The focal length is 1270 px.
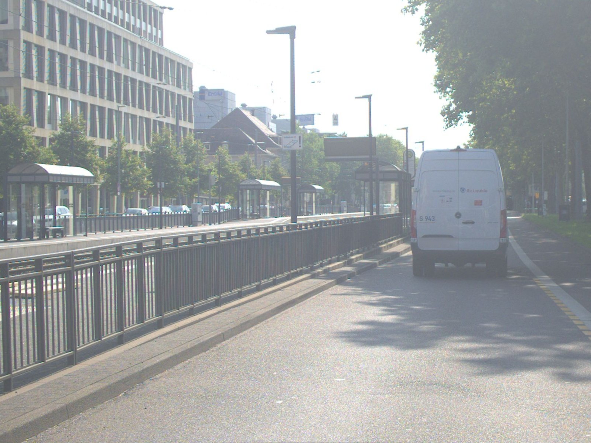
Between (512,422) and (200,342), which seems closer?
(512,422)

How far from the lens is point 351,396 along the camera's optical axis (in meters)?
9.81

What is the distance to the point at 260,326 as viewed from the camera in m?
15.0

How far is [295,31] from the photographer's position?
23.5m

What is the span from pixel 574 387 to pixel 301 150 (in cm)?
1346

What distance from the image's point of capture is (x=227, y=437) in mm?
8113

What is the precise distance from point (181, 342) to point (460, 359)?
2.77 m

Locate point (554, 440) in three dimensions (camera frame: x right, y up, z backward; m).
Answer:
(1.69, -1.42, -8.26)

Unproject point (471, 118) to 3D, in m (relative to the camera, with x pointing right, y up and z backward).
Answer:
(8.50, 4.94, -61.17)

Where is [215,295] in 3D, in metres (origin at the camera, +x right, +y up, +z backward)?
(-0.97, -0.90, -15.47)

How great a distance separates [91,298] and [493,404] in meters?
3.58

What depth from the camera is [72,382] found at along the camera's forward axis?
9853mm

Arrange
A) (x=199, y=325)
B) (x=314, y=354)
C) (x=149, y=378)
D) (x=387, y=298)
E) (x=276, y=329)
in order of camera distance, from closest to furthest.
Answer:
(x=149, y=378) < (x=314, y=354) < (x=199, y=325) < (x=276, y=329) < (x=387, y=298)

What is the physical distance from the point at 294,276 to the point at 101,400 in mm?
13450

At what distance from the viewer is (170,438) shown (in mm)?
8057

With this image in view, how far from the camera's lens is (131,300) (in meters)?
12.1

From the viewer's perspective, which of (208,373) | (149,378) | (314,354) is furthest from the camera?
(314,354)

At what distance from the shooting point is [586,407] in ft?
31.3

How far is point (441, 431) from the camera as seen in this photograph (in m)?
8.52

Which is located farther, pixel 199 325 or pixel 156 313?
pixel 199 325

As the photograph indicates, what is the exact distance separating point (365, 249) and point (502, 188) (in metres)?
7.30

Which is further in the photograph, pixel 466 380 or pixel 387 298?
pixel 387 298

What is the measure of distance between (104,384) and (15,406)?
105 cm
